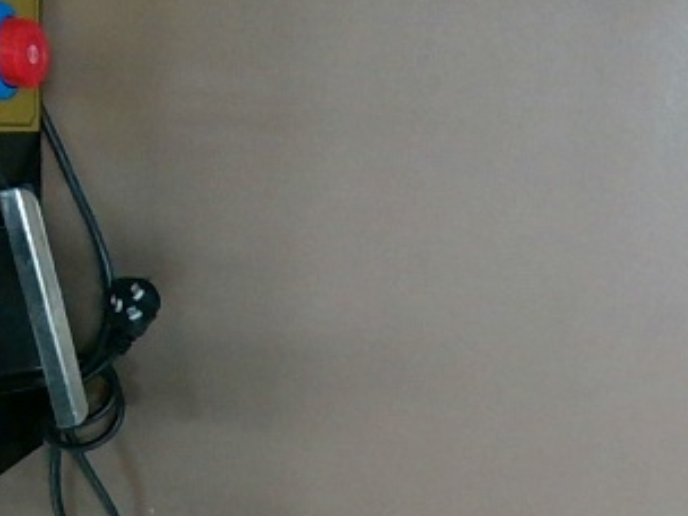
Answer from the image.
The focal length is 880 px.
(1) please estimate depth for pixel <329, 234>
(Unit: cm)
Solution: 60.6 cm
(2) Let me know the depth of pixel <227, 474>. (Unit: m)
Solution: 0.650 m
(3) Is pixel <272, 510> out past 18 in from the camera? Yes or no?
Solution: yes
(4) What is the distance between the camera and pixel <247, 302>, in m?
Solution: 0.626 m
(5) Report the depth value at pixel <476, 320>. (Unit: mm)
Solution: 597 mm
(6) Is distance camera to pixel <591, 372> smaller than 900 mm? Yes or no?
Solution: yes
